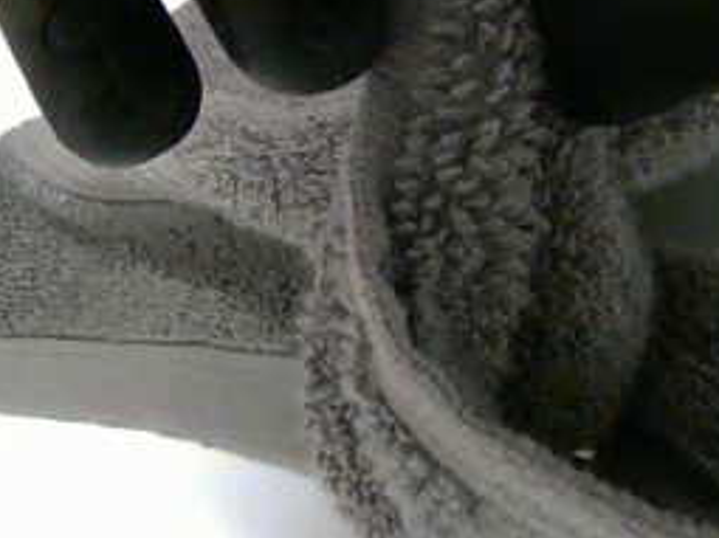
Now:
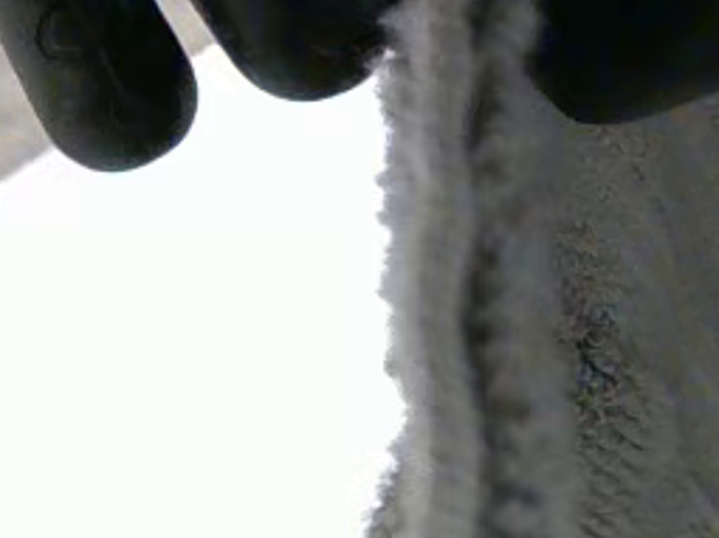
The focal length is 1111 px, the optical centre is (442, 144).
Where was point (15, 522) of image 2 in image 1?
out of view
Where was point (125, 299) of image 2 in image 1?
out of view
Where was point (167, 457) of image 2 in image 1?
out of view
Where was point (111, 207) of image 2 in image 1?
out of view
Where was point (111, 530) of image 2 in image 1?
out of view
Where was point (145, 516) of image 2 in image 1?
out of view
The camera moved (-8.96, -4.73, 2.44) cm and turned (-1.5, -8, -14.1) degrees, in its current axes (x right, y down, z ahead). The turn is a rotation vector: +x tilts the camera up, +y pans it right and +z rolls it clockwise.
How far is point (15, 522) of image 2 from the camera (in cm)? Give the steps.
In image 1: out of view, so can't triangulate
Depth by eye: about 35.2 cm
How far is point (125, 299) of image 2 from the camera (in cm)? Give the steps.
In image 1: out of view, so can't triangulate
Depth by eye: about 44.5 cm
